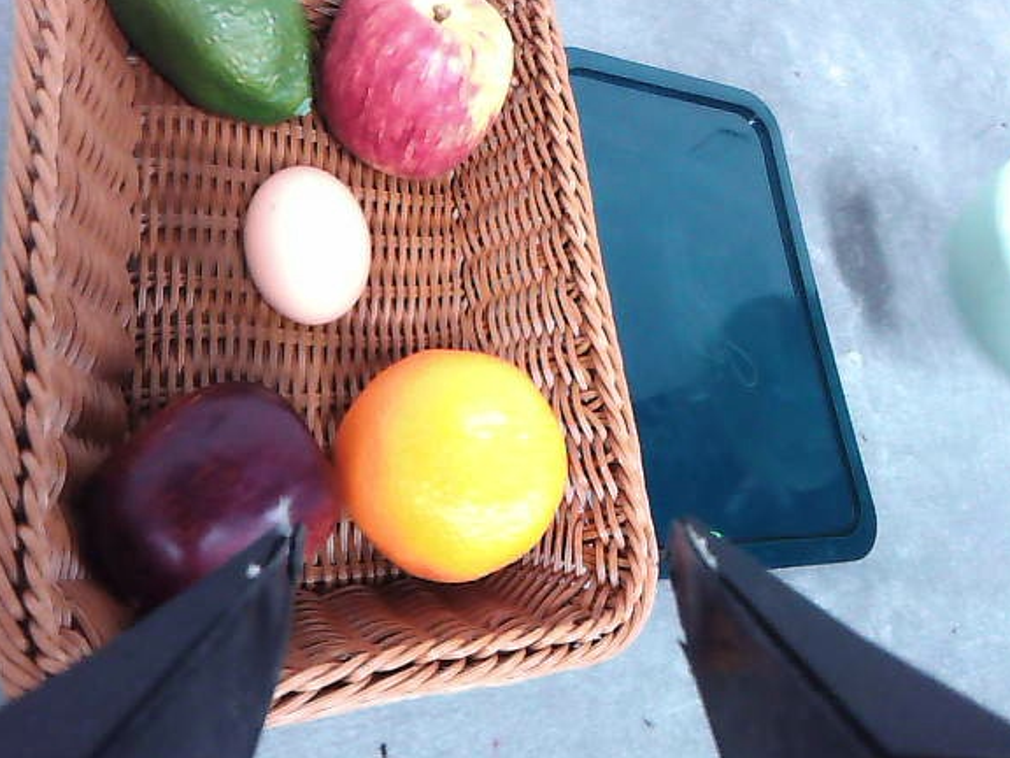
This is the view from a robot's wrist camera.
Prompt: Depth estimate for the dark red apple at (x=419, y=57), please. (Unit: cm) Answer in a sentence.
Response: The distance from the camera to the dark red apple at (x=419, y=57) is 27.9 cm.

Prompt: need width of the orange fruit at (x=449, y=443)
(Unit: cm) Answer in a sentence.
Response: To fit around the orange fruit at (x=449, y=443), the fingers should spread 7.3 cm.

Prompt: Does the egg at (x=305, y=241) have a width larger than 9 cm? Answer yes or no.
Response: no

